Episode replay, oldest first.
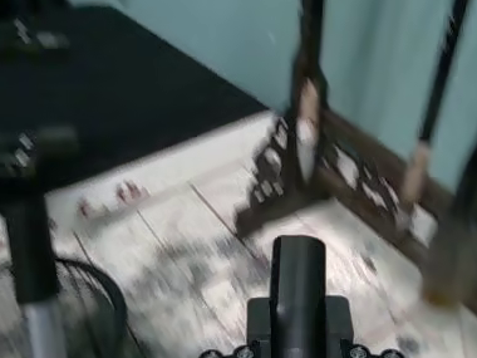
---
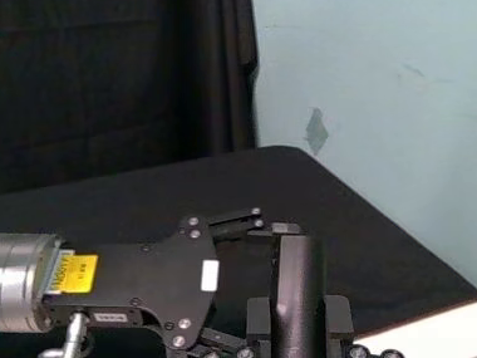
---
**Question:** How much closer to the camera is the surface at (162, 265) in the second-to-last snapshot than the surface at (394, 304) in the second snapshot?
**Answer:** 4.2in.

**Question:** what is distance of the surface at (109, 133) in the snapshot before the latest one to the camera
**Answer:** About 17.5in.

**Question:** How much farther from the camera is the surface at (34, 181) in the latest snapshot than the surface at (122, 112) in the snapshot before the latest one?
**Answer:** 14.7in.

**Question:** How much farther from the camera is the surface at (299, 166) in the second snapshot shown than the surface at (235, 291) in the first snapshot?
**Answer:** 14.6in.

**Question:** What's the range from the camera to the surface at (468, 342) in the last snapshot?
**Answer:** About 15.7in.

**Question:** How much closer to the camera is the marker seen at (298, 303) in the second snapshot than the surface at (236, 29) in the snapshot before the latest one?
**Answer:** 14.4in.

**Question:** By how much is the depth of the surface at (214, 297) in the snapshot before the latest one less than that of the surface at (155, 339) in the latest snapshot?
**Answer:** 3.9in.

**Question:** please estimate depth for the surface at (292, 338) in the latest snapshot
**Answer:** About 6.1in.

